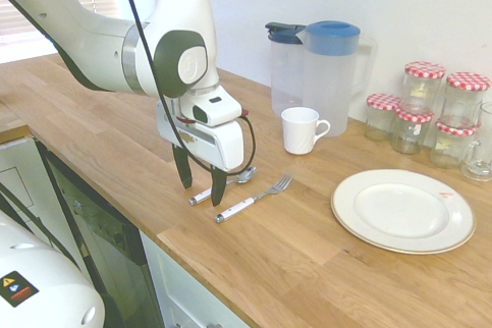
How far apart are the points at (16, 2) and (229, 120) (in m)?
0.292
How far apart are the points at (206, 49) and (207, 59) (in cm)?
1.4
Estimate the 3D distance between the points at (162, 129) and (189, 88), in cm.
21.6
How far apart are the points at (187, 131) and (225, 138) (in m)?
0.097
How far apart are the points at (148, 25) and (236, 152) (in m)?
0.218
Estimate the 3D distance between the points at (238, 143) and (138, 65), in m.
0.193
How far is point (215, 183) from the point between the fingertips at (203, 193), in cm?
7.4
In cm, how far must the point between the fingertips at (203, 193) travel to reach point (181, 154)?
8.3
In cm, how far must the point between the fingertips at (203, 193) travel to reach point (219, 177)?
8.4
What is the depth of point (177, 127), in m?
0.697
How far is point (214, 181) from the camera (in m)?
0.706
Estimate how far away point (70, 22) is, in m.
0.483
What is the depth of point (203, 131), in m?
0.654
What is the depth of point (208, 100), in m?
0.616
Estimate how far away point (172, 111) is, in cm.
63.8
